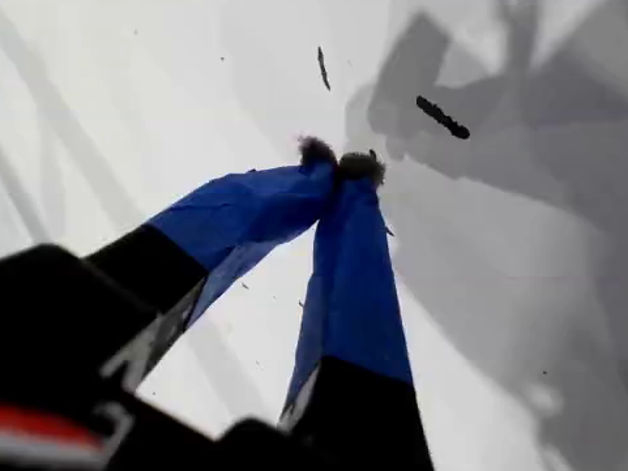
1. Point to a dark scrap, then give the depth in centimeters.
(443, 118), 16.9 centimetres
2. Range to the point at (610, 239)? Give it in centimeters. Tell me briefly.
14.5 centimetres or so.
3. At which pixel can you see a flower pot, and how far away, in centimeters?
The camera can't see the flower pot from here.
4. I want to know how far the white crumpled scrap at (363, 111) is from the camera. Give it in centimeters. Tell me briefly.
I can't see the white crumpled scrap here.
